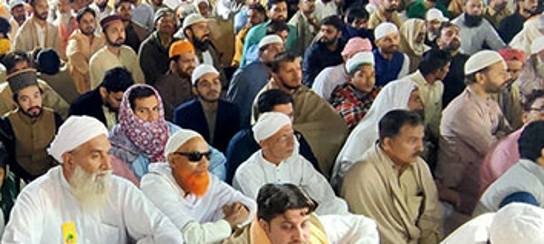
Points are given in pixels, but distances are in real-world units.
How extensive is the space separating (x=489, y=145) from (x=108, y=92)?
8.06ft

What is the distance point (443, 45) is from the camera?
579 cm

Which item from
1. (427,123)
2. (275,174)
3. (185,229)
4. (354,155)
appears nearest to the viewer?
(185,229)

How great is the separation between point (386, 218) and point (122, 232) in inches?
55.2

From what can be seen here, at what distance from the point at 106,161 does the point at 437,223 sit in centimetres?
183

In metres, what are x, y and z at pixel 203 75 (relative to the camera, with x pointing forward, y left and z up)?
(4.21, 0.47, 0.31)

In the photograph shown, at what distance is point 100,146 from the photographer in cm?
264

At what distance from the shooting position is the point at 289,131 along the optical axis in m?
3.26

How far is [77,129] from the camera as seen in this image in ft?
8.57

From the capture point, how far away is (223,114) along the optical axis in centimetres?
430

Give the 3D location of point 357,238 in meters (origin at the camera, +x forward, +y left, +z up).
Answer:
(2.80, -0.35, -0.51)

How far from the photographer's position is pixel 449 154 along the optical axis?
439cm

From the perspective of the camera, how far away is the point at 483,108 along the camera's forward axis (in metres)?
4.48

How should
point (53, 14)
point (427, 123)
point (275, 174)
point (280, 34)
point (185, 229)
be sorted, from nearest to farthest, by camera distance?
point (185, 229), point (275, 174), point (427, 123), point (280, 34), point (53, 14)

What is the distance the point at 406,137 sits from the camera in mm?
3288

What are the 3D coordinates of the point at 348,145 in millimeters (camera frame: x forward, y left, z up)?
(4072, -451, -149)

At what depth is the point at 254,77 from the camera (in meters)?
5.00

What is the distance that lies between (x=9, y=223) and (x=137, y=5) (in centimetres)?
697

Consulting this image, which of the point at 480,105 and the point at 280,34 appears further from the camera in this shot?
the point at 280,34

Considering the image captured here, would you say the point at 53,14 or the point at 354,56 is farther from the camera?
the point at 53,14

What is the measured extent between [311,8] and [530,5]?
7.67 feet

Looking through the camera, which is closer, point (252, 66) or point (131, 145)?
point (131, 145)

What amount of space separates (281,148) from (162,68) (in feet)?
9.53
